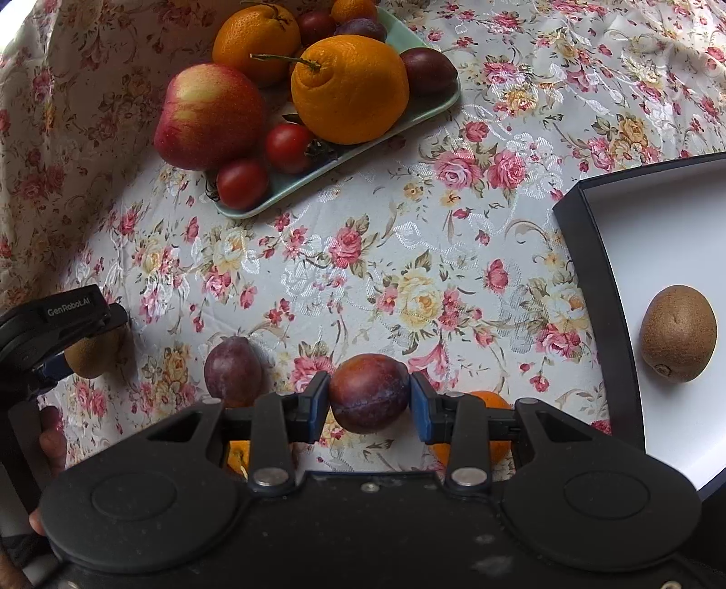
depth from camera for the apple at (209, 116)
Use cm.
It's 15.4 centimeters away.

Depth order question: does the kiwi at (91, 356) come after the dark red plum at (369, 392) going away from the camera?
yes

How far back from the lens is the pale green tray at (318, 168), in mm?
Looks like 199 millimeters.

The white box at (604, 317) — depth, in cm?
About 14.5 centimeters from the camera.

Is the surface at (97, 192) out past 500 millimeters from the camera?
no

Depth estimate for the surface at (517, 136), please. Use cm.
18.5 centimeters, roughly.

